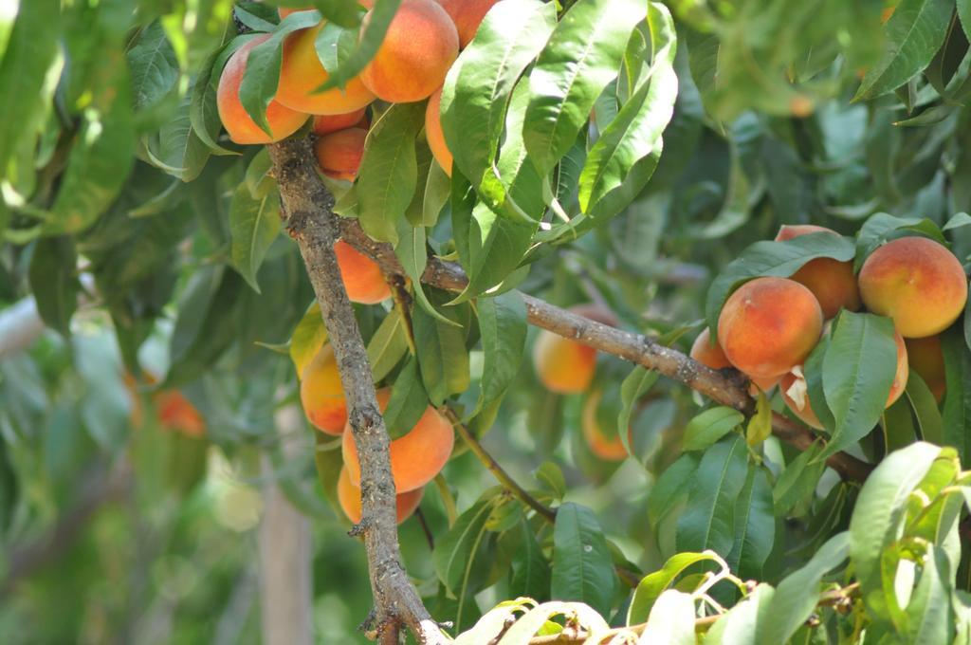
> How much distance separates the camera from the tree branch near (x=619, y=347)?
1117 millimetres
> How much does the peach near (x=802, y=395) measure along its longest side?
79 millimetres
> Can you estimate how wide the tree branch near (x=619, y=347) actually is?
16 millimetres
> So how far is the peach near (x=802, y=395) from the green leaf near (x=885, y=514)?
242 millimetres
